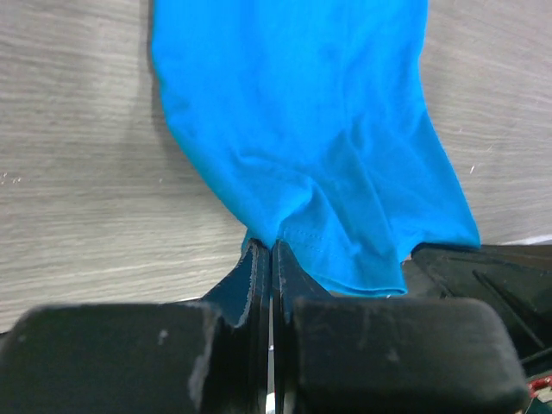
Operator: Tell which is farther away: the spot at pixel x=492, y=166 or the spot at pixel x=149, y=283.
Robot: spot at pixel x=492, y=166
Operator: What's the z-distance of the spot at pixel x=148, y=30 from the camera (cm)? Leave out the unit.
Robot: 17.0
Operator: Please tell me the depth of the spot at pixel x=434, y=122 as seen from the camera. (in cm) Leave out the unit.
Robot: 30.1
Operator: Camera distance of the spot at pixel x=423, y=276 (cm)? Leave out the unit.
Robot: 21.7
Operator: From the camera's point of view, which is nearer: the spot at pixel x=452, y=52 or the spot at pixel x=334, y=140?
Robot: spot at pixel x=334, y=140
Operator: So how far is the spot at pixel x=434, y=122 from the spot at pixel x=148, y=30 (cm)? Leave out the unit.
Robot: 24.5
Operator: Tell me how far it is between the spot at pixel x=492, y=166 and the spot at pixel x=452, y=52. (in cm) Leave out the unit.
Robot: 15.3
